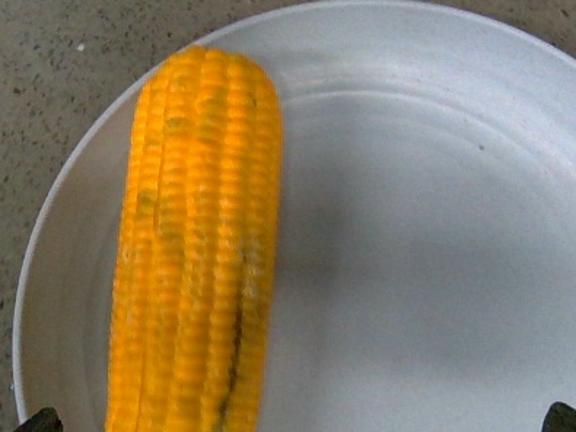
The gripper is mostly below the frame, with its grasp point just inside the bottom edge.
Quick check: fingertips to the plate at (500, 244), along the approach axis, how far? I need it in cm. 10.7
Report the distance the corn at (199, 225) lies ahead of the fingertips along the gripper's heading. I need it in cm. 7.3
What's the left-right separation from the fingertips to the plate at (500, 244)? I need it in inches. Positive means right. +3.1
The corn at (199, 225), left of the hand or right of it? left
